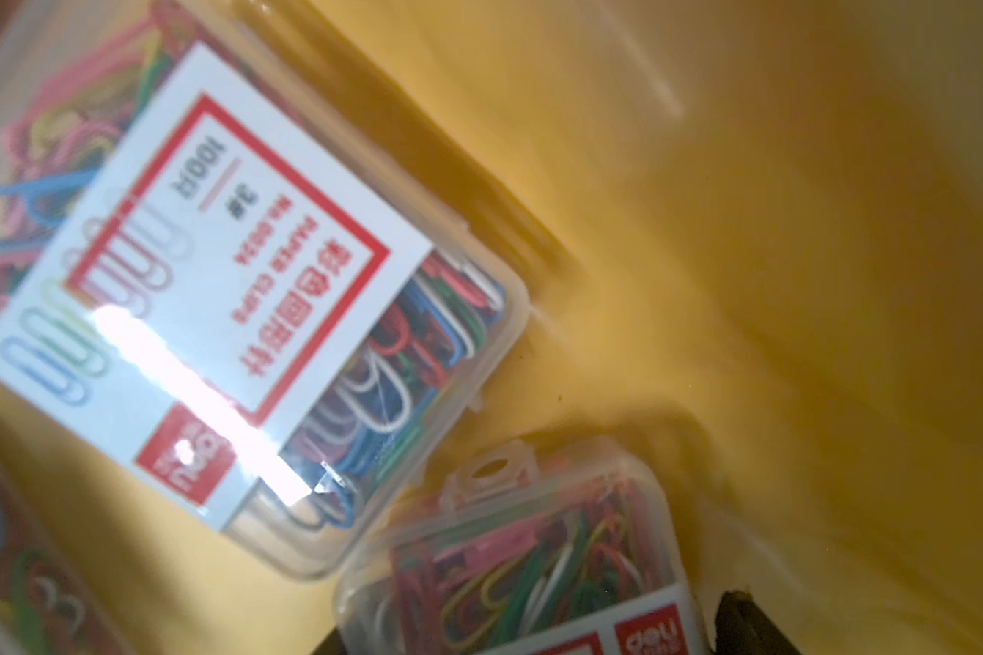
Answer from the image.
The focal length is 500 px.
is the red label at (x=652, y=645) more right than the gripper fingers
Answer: Yes.
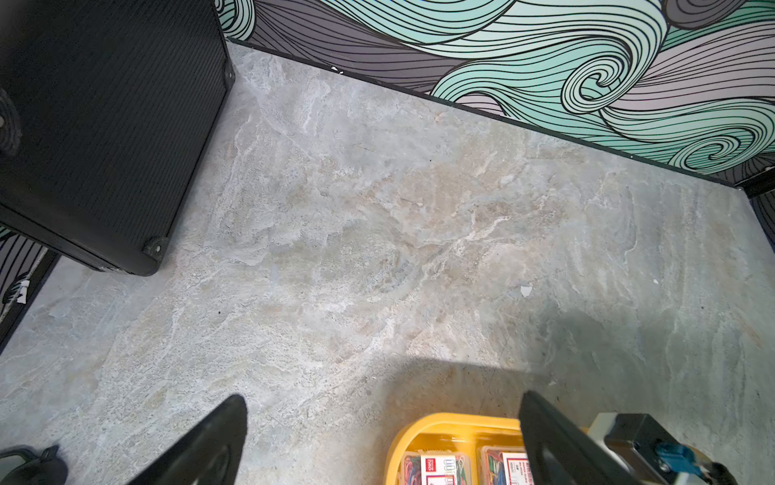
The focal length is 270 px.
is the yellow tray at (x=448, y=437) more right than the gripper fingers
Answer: Yes.
